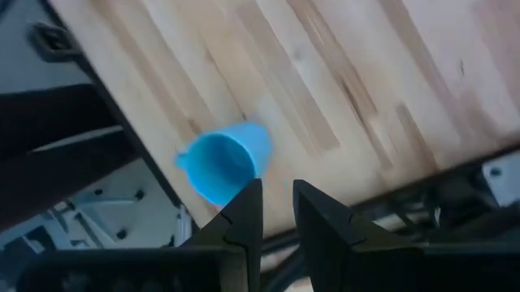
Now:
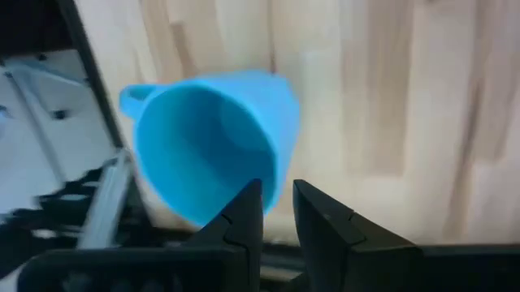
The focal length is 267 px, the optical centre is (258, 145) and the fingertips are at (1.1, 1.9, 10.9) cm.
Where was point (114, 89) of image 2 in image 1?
[166, 163]
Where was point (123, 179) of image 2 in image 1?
[188, 225]
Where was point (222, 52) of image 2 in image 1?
[215, 121]
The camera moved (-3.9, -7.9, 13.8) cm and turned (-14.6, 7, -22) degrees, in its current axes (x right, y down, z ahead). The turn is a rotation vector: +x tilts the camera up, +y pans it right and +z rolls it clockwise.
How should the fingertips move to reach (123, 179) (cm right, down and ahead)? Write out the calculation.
In image 1: (188, 225)
Lens distortion: small
Without the rotation = (188, 225) rotated by (14.6, -7, 22) degrees = (142, 120)
Shift in y = 120 − 179 = -59 px
Pixels from centre = 120 − 145 = -25 px
Depth = (focal length × move down − pixels from centre × move ahead) ÷ shift = (267 × (-7.9) − (-25) × 13.8) ÷ (-59) = (-2109.3 − (-345)) ÷ (-59) = -1764.3 ÷ (-59) = 29.9 cm
Right of the camera = (x − centre x) × depth ÷ focal length = (123 − 258) × 29.9 ÷ 267 = -15.1 cm
Down from the camera = (y − centre y) × depth ÷ focal length = (179 − 145) × 29.9 ÷ 267 = 3.8 cm
Offset = (right, down, depth) − fingertips = (-15.1, 3.8, 29.9) − (1.1, 1.9, 10.9) = (-16.2, 1.9, 19.0) cm
Would the fingertips close on that exact spot? no
